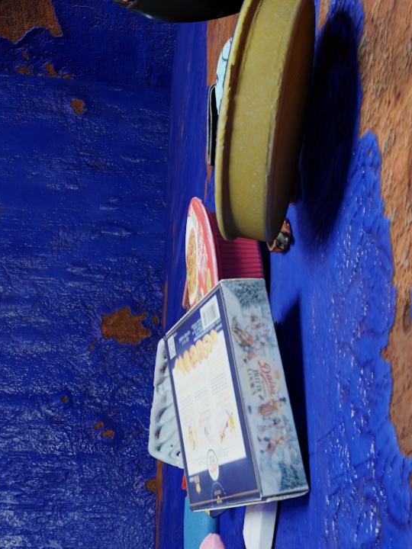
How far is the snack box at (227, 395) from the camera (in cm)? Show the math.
Edges: (221, 280), (262, 502)
Physical size: about 20.7 cm
Size in pixels = sqrt((262 - 221)^2 + (502 - 280)^2) = 226 px
Focal length: about 700 px
Depth = focal length * physical size / size in pixels = 700 * 20.7 / 226 = 64.1 cm
